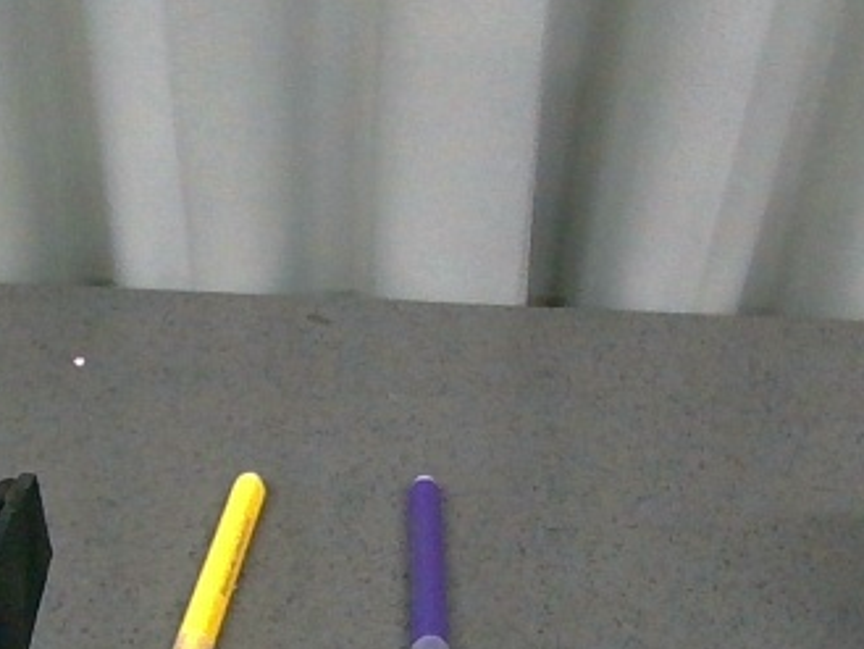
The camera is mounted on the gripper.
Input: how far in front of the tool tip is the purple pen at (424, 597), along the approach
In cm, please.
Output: 24.2 cm
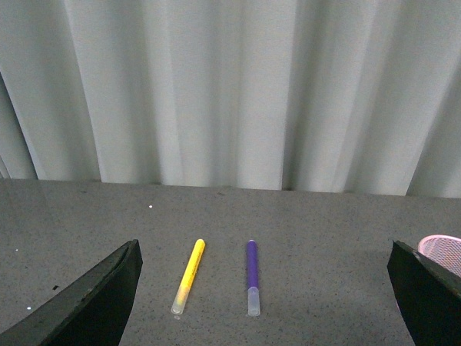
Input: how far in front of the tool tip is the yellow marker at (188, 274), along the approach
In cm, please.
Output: 23.9 cm
